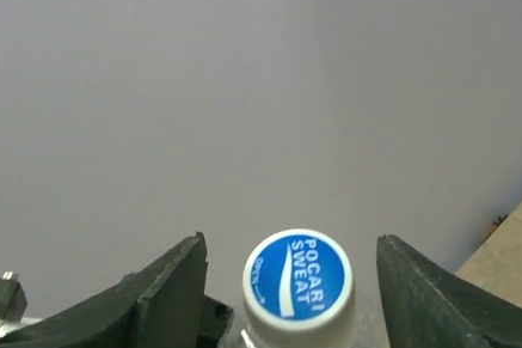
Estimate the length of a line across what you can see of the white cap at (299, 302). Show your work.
Actual size ~ 2.7 cm
Edges: (246, 308), (354, 296)
Apparent size = sqrt((354 - 246)**2 + (308 - 296)**2) = 109 px
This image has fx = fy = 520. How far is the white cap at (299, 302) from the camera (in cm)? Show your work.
Depth = focal length * actual size / apparent size = 520 * 2.7 / 109 = 12.9 cm
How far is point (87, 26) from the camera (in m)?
0.535
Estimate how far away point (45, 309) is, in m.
0.565
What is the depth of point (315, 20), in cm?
63.8
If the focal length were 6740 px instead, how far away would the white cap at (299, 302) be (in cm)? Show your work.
Depth = focal length * actual size / apparent size = 6740 * 2.7 / 109 = 167.0 cm
